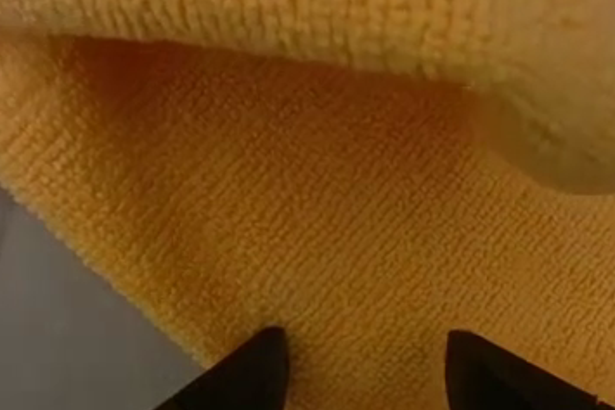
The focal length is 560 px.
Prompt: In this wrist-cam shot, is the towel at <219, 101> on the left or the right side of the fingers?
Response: left

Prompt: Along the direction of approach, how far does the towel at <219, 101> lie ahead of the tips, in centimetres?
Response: 1.0 centimetres

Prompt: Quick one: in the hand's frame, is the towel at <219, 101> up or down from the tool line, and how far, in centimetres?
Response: 4.8 centimetres up

